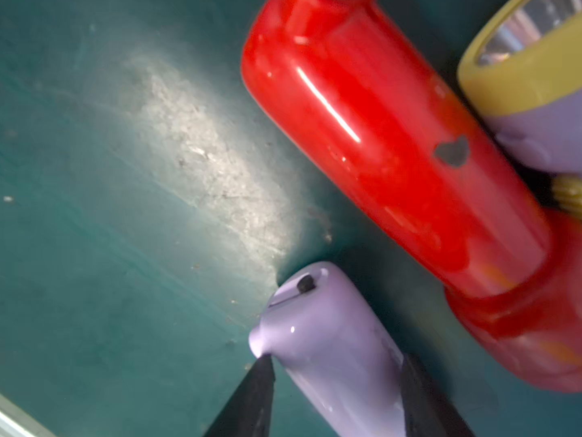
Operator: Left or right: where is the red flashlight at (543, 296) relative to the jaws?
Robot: right
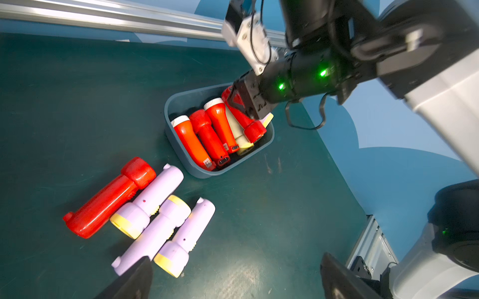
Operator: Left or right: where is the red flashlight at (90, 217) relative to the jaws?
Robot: left
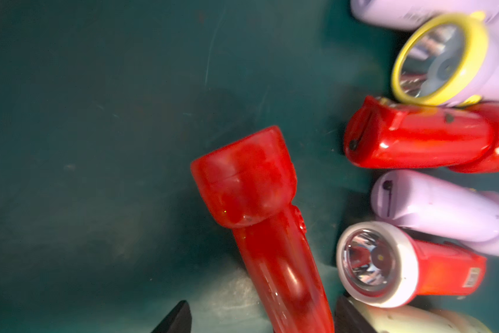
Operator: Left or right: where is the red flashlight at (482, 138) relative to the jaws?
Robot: right
